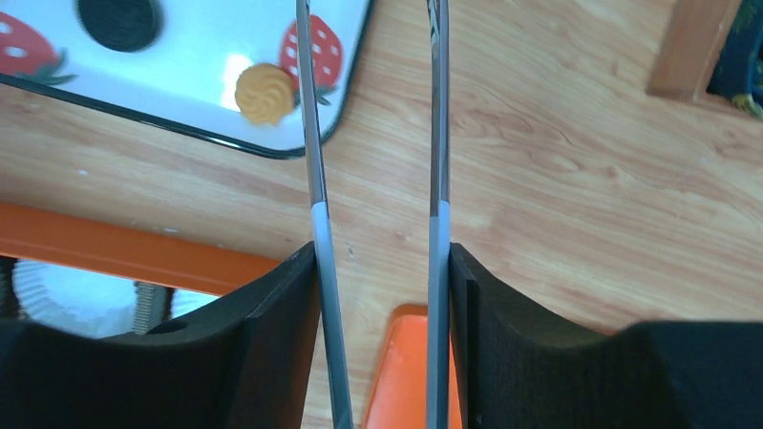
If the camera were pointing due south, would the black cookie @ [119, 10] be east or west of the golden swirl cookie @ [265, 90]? East.
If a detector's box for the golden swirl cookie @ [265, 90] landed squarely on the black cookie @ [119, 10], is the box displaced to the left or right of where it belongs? Left.
